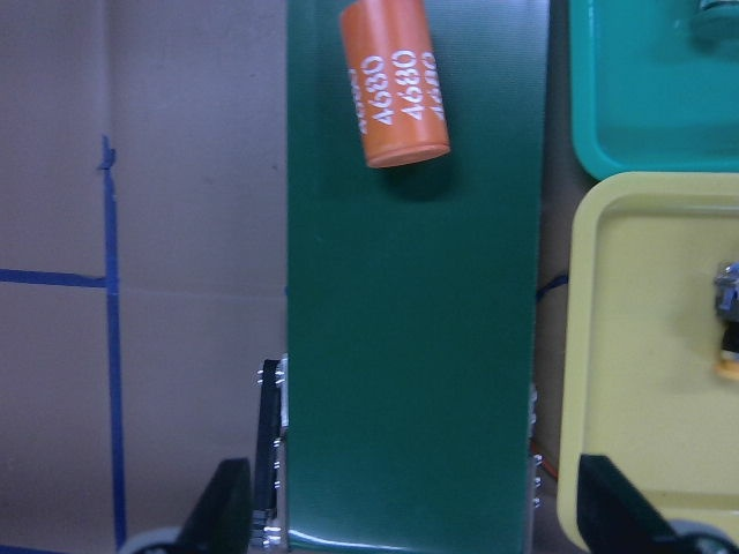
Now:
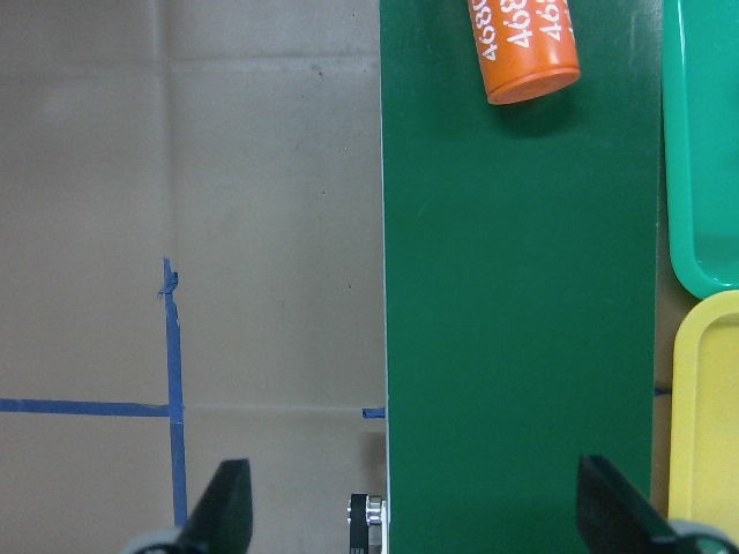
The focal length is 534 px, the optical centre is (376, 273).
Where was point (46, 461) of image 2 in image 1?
out of view
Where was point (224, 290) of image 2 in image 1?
[157, 167]
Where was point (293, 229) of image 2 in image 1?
[223, 109]
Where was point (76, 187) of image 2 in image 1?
[22, 65]
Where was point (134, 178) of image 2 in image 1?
[75, 56]
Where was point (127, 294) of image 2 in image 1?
[68, 170]
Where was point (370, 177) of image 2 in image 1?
hidden
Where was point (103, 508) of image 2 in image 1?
[44, 373]
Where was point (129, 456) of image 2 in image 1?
[68, 325]
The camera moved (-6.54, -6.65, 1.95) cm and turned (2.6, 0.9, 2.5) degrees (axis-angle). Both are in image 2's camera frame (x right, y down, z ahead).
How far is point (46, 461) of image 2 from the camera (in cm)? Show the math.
In image 1: out of view, so can't triangulate
Estimated depth ≈ 40.6 cm
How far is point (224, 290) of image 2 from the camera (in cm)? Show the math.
In image 1: (157, 167)
Lens distortion: small
With the camera's turn undone = (157, 167) rotated by (-2.6, -0.9, -2.5) degrees = (145, 201)
Disparity in y = 201 - 290 = -89 px
Pixels from centre = 201 - 273 = -72 px
Depth = (focal length · move down - pixels from centre · move ahead) / disparity = (534 · (-6.65) - (-72) · 1.95) / (-89) = (-3551.1 - (-140.4)) / (-89) = -3410.7 / (-89) = 38.3 cm
